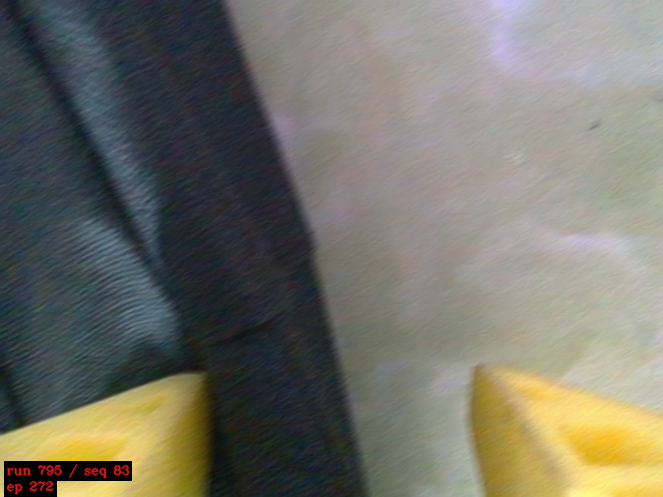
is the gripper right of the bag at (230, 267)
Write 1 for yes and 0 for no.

1

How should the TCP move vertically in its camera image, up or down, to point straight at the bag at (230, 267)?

Up.

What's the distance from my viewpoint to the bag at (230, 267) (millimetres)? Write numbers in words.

Eighty-seven millimetres.

